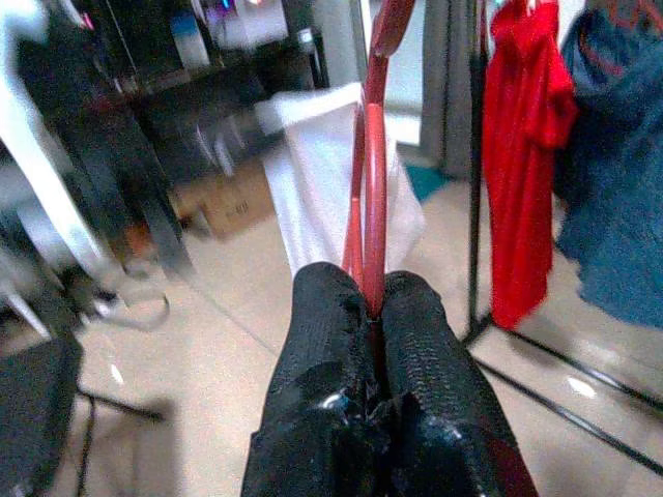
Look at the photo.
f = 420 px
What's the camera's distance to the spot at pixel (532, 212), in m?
0.661 m

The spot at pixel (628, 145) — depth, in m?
0.522 m

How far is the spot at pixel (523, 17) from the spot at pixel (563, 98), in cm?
13.4 cm

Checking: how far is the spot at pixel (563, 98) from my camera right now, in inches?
21.0 in

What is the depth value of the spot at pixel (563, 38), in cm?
59.5 cm

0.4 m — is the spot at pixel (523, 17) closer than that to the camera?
No

